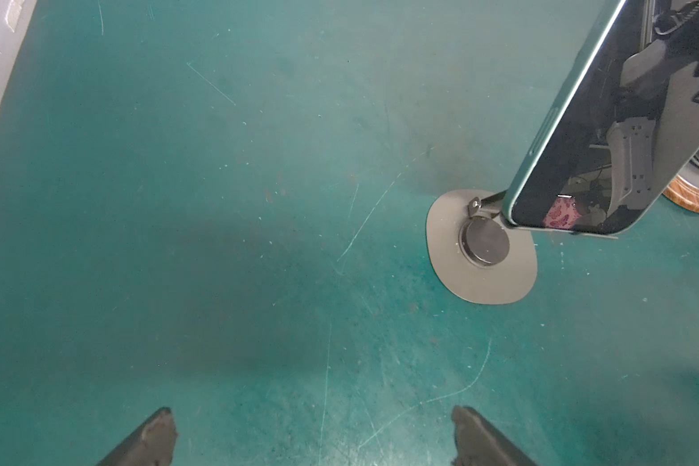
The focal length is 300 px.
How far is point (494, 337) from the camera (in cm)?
20.2
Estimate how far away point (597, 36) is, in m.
0.110
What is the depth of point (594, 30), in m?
0.111
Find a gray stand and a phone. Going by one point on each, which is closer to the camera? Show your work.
Gray stand: at (480, 253), depth ~ 21.2 cm
Phone: at (656, 82), depth ~ 11.8 cm
Compare the depths: 11.8 < 21.2
Answer: phone
